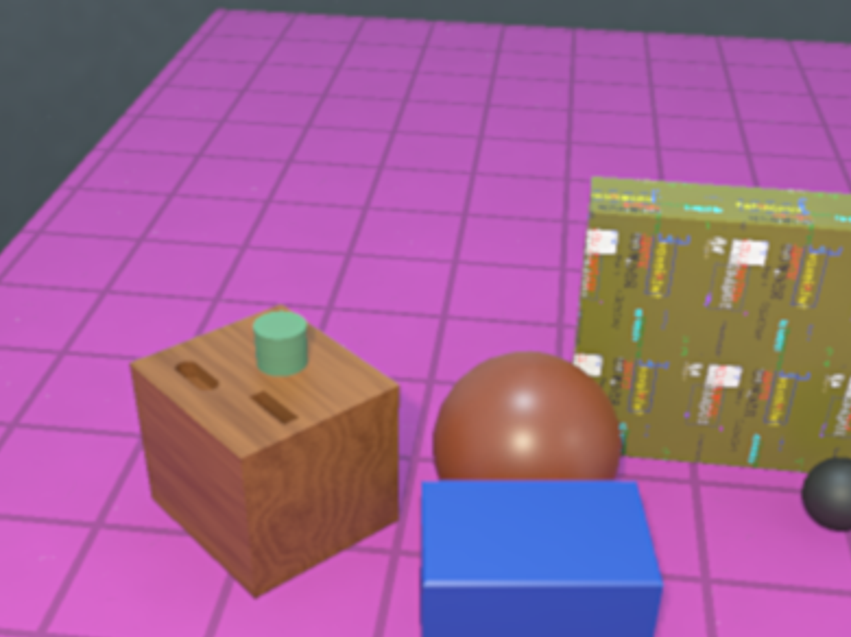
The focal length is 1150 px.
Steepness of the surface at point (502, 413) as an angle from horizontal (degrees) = 37°
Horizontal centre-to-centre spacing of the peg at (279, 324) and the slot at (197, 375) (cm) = 2.9 cm
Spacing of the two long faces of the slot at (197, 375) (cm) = 0.8 cm
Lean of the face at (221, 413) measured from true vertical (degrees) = 90°
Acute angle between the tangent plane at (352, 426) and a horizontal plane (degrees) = 90°
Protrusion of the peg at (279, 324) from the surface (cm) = 1.5 cm
